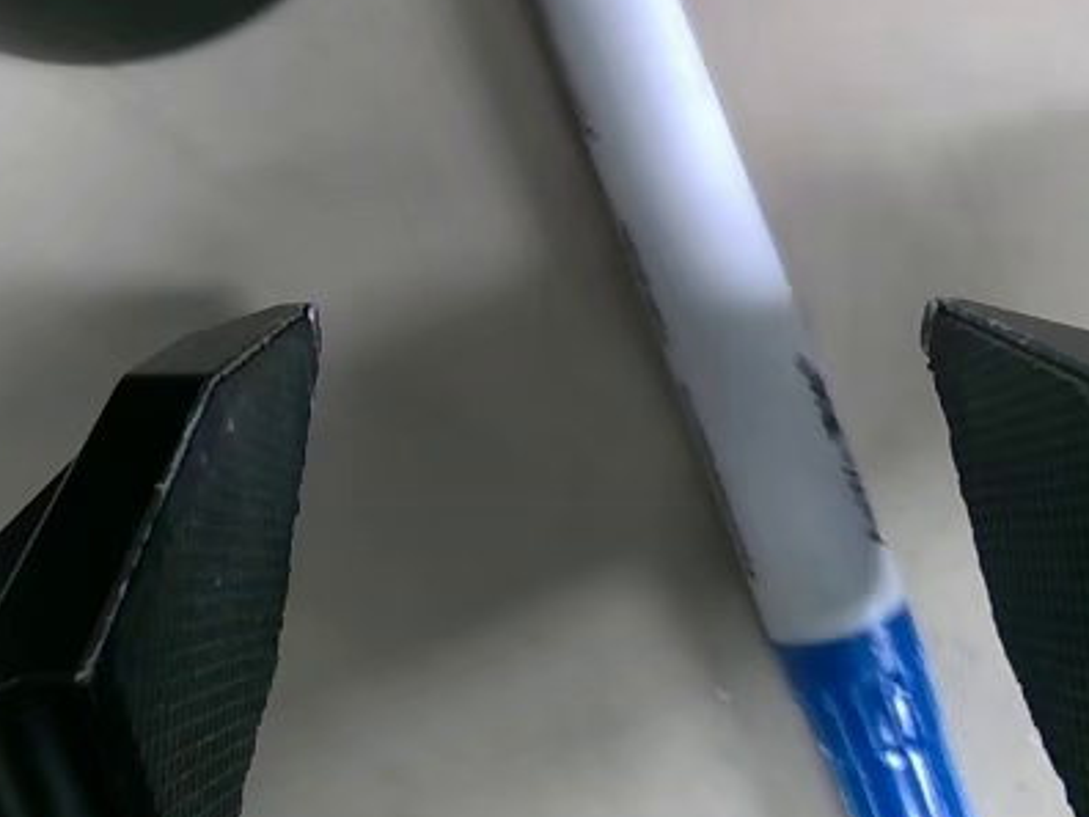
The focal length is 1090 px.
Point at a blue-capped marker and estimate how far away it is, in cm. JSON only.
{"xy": [683, 270], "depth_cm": 10.3}
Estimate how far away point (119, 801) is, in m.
0.061
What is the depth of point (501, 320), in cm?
10.9
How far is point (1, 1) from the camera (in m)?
0.090
